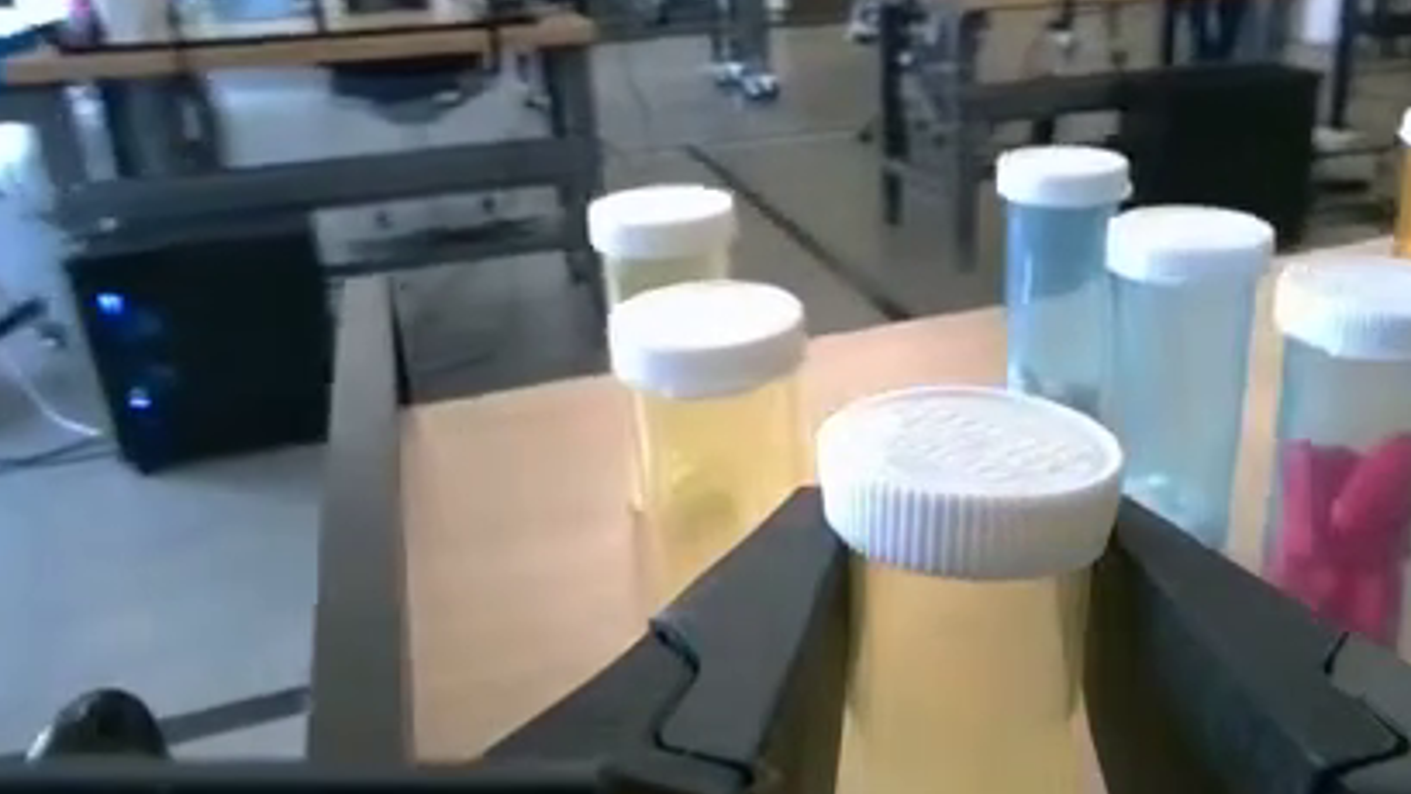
> If this photo were mirrored horizontally, would the small bottle near [1371, 308] appear to the right or left of the white cap near [974, 474]? Return JSON.
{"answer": "left"}
> Would the white cap near [974, 474] need a longer hook than the small bottle near [1371, 308] to pull it in to the camera? Return JSON.
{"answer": "no"}
> Which side border of the image, right or left, has less space between it and the white cap near [974, 474]? Return JSON.
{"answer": "right"}
